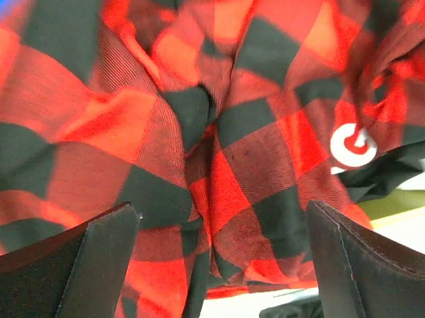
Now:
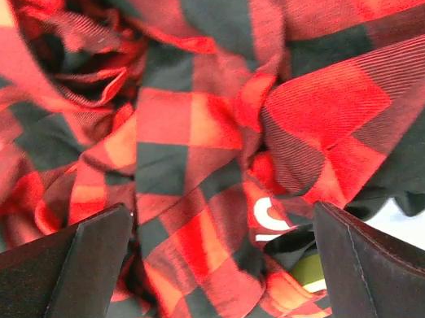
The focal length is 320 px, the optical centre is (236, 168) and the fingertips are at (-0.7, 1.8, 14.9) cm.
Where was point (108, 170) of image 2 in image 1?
[209, 35]
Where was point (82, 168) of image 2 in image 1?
[183, 18]
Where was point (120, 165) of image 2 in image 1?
[222, 36]
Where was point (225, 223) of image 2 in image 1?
[318, 132]
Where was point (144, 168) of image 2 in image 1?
[253, 47]
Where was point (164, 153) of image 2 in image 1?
[277, 40]
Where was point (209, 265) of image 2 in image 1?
[295, 169]
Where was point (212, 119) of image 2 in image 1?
[331, 28]
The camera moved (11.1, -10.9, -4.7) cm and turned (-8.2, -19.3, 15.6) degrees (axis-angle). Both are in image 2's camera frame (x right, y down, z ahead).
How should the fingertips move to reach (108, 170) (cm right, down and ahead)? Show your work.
Match in image 1: (209, 35)
Lens distortion: small
Corrected for the turn = (209, 35) rotated by (8.2, 19.3, -15.6) degrees = (274, -26)
Disparity in y = -26 − 170 = -196 px
Pixels from centre = -26 − 168 = -194 px
Depth = (focal length × move down − pixels from centre × move ahead) / disparity = (320 × (-10.9) − (-194) × (-4.7)) / (-196) = (-3488 − 911.8) / (-196) = -4399.8 / (-196) = 22.4 cm
Right of the camera = (x − centre x) × depth / focal length = (108 − 236) × 22.4 / 320 = -9.0 cm
Down from the camera = (y − centre y) × depth / focal length = (170 − 168) × 22.4 / 320 = 0.1 cm
Offset = (right, down, depth) − fingertips = (-9.0, 0.1, 22.4) − (-0.7, 1.8, 14.9) = (-8.3, -1.7, 7.5) cm
Would closing now pinch that exact spot? no
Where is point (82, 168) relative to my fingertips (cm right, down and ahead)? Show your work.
Match in image 1: (183, 18)
Lens distortion: small
Corrected for the turn = (183, 18) rotated by (8.2, 19.3, -15.6) degrees = (243, -31)
Disparity in y = -31 − 168 = -199 px
Pixels from centre = -31 − 168 = -199 px
Depth = (focal length × move down − pixels from centre × move ahead) / disparity = (320 × (-10.9) − (-199) × (-4.7)) / (-199) = (-3488 − 935.3) / (-199) = -4423.3 / (-199) = 22.2 cm
Right of the camera = (x − centre x) × depth / focal length = (82 − 236) × 22.2 / 320 = -10.7 cm
Down from the camera = (y − centre y) × depth / focal length = (168 − 168) × 22.2 / 320 = 0.0 cm
Offset = (right, down, depth) − fingertips = (-10.7, 0.0, 22.2) − (-0.7, 1.8, 14.9) = (-10.0, -1.8, 7.3) cm
Would closing now pinch that exact spot? no
